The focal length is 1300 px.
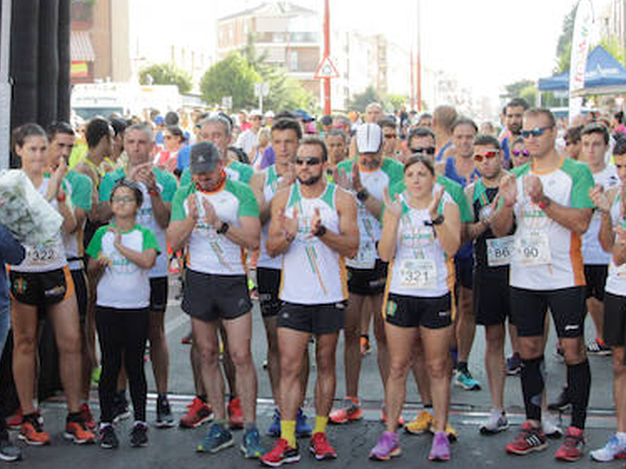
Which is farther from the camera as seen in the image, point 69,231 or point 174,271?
point 174,271

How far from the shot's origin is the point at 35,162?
25.9 ft

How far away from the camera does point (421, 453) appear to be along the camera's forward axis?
8.20 m

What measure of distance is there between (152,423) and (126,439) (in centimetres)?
62

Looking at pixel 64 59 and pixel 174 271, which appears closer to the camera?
pixel 64 59

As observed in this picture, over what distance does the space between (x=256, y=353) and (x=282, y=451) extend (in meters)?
3.72

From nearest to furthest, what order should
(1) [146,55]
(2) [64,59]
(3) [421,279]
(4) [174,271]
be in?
(3) [421,279] → (2) [64,59] → (4) [174,271] → (1) [146,55]

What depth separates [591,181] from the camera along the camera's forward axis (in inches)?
333

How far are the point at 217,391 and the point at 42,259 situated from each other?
1.38 meters

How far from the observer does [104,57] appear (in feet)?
233

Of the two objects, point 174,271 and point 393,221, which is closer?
point 393,221

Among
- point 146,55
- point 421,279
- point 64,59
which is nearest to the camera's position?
point 421,279

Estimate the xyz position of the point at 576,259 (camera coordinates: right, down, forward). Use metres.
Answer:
(1.66, 0.16, 8.46)

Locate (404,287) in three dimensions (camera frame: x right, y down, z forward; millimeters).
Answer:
(559, 328, 8110)

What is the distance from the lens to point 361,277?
9.23m

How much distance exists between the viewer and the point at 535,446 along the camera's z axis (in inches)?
326

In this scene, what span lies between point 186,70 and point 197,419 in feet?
213

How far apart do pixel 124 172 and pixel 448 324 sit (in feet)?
7.96

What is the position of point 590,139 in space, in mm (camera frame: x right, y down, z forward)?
(2073, -720, 10011)

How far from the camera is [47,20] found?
9.35 metres

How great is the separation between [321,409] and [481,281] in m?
1.64

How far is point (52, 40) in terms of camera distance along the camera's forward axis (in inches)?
373

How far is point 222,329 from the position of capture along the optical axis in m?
8.52
